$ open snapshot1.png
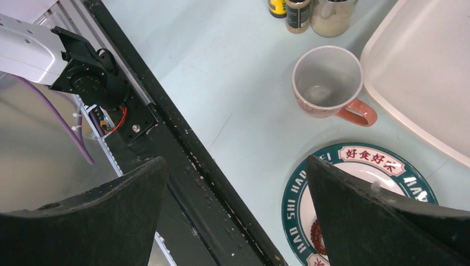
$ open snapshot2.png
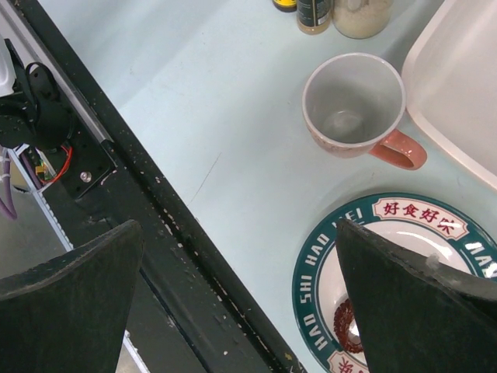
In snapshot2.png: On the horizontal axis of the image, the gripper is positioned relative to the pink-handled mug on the left.
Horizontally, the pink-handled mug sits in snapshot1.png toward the right.
